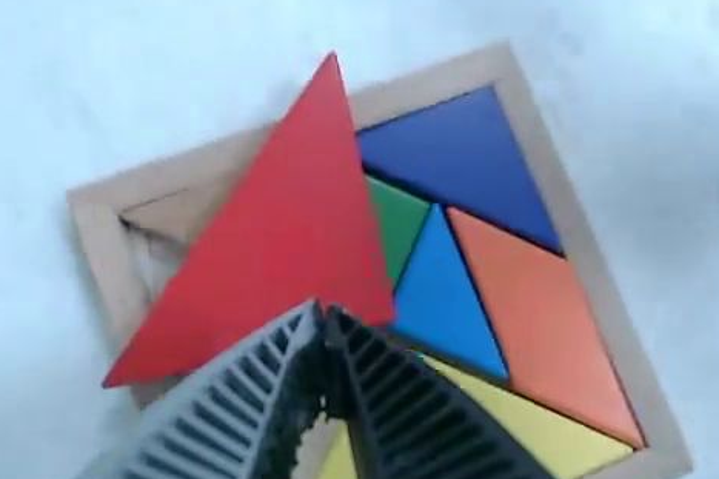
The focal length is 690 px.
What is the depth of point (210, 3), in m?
0.193
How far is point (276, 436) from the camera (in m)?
0.098
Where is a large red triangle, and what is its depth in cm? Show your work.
Pixel: (273, 237)
Edges: (214, 216), (371, 324)
Apparent size = √((371 - 214)² + (324 - 216)²) = 191 px
Real size ≈ 4.6 cm
Distance from the camera = focal length × real size / apparent size = 690 × 4.6 / 191 = 16.6 cm
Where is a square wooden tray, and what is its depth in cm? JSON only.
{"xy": [97, 237], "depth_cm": 16.9}
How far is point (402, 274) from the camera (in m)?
0.172
